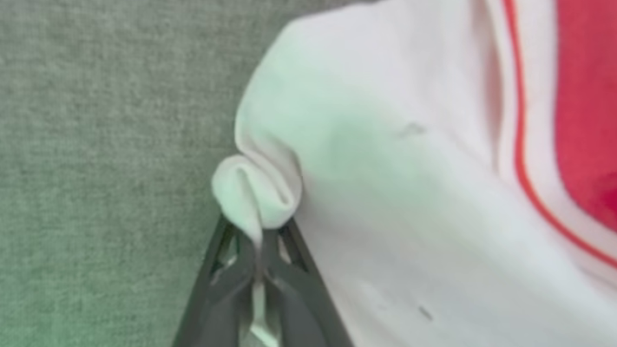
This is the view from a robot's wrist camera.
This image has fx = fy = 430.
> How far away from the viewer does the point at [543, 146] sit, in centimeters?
Roughly 10.1 centimeters.
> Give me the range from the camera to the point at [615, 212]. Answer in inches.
Roughly 4.3 inches.
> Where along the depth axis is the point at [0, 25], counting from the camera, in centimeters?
Roughly 6.5 centimeters.
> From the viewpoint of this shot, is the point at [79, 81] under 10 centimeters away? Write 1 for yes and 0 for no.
1
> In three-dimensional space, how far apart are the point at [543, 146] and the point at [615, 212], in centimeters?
Roughly 2.7 centimeters.
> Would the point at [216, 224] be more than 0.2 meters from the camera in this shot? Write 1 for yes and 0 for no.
0
